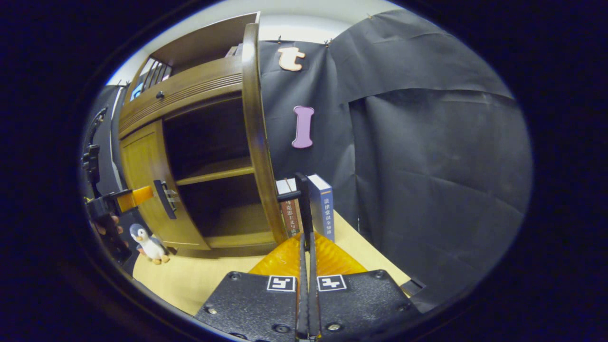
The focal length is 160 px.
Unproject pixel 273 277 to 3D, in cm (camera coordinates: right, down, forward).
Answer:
(-1.7, 6.2, 6.2)

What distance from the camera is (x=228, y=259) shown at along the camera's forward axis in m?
0.47

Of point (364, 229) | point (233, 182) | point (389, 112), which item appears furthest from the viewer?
point (364, 229)

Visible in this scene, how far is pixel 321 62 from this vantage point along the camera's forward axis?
851 mm

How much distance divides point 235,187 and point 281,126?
1.752ft

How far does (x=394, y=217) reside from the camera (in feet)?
2.21

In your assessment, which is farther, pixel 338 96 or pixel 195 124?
pixel 338 96

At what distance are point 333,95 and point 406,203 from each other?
0.91m

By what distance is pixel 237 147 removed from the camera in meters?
0.59

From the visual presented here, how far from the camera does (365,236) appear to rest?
3.528 ft

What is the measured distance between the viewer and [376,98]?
1.966 feet

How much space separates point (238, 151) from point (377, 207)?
0.87 meters

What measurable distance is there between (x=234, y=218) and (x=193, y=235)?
239 mm

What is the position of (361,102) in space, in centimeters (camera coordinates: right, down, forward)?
(33.8, -49.3, 77.6)

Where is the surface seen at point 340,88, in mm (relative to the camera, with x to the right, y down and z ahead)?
(247, -685, 884)

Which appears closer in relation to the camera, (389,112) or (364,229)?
(389,112)

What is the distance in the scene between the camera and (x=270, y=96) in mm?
868

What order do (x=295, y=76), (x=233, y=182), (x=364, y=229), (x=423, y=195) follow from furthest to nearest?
1. (x=364, y=229)
2. (x=295, y=76)
3. (x=233, y=182)
4. (x=423, y=195)

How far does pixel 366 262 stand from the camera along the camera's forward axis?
0.40 meters

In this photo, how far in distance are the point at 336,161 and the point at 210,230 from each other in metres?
0.94

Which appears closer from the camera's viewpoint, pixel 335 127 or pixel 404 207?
pixel 404 207

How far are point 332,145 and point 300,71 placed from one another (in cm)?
66.7

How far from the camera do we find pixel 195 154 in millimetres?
554
